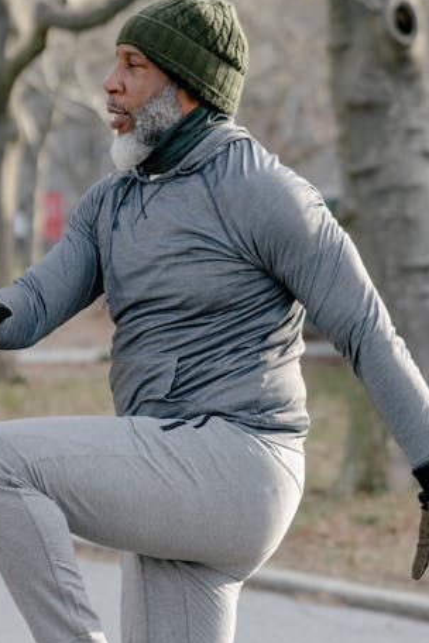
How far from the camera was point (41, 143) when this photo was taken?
54.6m

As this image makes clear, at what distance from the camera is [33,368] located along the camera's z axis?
2504 centimetres

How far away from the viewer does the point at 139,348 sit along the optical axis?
13.5 feet

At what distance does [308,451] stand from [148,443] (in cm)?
1201

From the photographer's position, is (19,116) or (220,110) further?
(19,116)

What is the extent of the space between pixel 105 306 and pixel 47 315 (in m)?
0.25

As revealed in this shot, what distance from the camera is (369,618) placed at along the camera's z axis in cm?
951

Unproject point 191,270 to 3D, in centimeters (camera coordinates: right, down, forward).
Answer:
(-4, -9, 403)

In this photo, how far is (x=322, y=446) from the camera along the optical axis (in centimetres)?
1639

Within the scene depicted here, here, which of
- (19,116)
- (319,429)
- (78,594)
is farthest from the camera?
(19,116)

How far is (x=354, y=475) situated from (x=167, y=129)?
360 inches

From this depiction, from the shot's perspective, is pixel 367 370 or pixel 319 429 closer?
pixel 367 370

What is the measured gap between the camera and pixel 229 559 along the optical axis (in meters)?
4.03

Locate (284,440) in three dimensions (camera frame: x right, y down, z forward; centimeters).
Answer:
(13, 22, 409)

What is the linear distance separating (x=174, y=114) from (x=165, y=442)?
623mm

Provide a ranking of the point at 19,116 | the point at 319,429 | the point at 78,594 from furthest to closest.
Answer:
the point at 19,116
the point at 319,429
the point at 78,594

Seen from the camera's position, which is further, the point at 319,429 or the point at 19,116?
the point at 19,116

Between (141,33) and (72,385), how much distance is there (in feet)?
58.8

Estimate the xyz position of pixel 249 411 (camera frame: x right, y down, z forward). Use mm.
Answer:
(64, 166, 4048)

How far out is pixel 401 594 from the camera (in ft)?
32.2

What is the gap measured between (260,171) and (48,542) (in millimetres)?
788

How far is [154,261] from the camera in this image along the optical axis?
13.3ft

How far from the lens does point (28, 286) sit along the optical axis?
4221 mm
